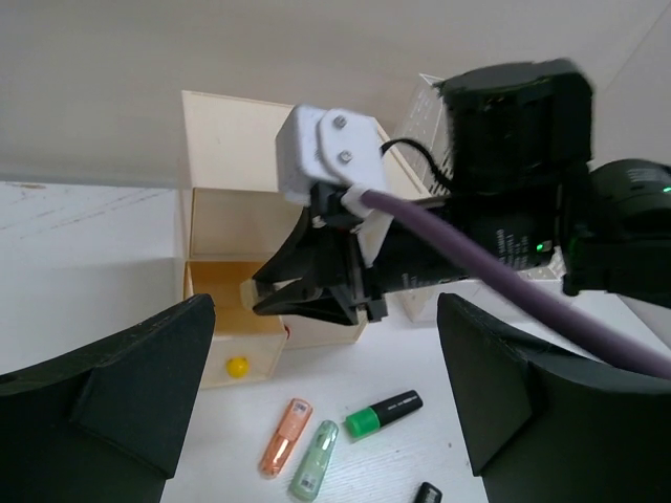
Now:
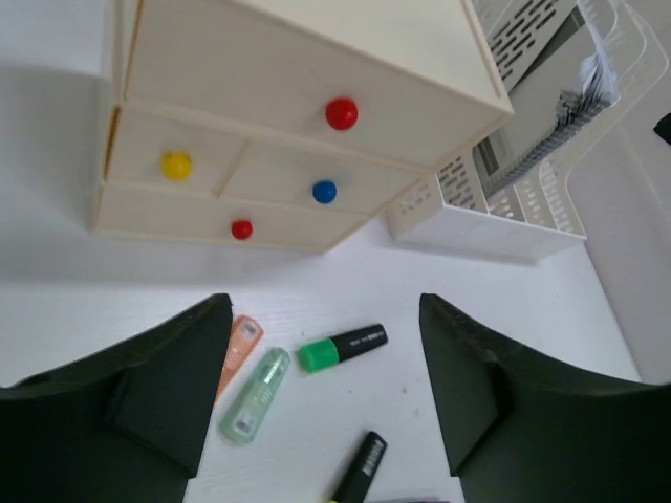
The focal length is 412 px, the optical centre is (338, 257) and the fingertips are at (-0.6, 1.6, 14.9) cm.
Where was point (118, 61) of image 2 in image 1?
[185, 235]
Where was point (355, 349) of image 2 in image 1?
[394, 413]
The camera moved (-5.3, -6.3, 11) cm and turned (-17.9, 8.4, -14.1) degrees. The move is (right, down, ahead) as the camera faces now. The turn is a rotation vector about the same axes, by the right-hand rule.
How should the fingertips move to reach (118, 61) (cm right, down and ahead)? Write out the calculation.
In image 1: (185, 235)
Lens distortion: small, but the shift is too small to rely on once the turn is undone
Depth ≈ 20.0 cm
Right of the camera ≈ -10.8 cm
Down from the camera ≈ -9.7 cm
Offset = (right, down, depth) - fingertips = (-10.8, -9.7, 20.0) - (-0.6, 1.6, 14.9) = (-10.2, -11.3, 5.1) cm
Between the fingers? no
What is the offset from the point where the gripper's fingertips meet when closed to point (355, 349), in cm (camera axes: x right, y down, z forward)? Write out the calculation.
In image 1: (394, 413)
Lens distortion: small
Without the rotation = (394, 413) rotated by (17.9, -8.4, 14.1) degrees = (310, 279)
Shift in y = 279 - 349 = -70 px
Pixels from centre = 279 - 257 = 22 px
Depth = (focal length × move down - pixels from centre × move ahead) / shift = (412 × (-6.3) - 22 × 11) / (-70) = (-2595.6 - 242) / (-70) = -2837.6 / (-70) = 40.5 cm
Right of the camera = (x - centre x) × depth / focal length = (355 - 338) × 40.5 / 412 = 1.7 cm
Down from the camera = (y - centre y) × depth / focal length = (349 - 257) × 40.5 / 412 = 9.0 cm
Offset = (right, down, depth) - fingertips = (1.7, 9.0, 40.5) - (-0.6, 1.6, 14.9) = (2.3, 7.4, 25.6) cm
Between the fingers? no
